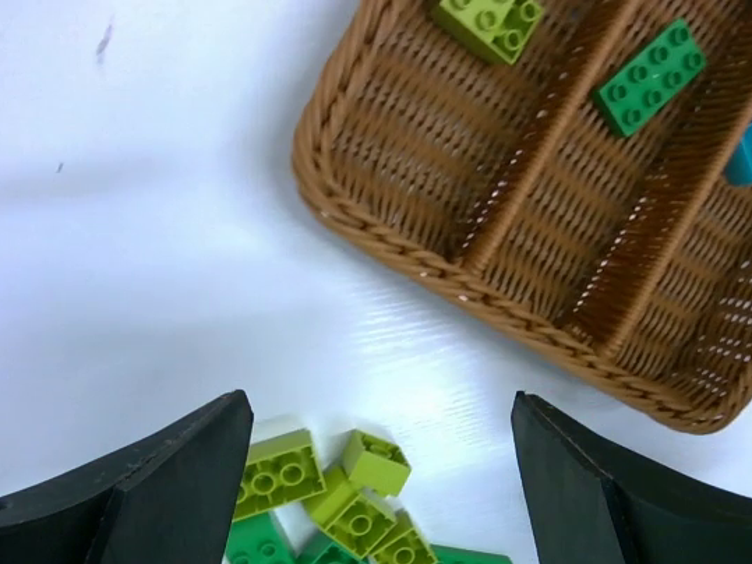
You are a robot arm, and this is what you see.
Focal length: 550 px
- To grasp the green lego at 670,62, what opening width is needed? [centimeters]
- approximately 3.1 centimetres
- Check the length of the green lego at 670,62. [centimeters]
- approximately 6.6 centimetres
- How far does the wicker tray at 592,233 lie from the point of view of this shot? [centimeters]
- approximately 32.8 centimetres
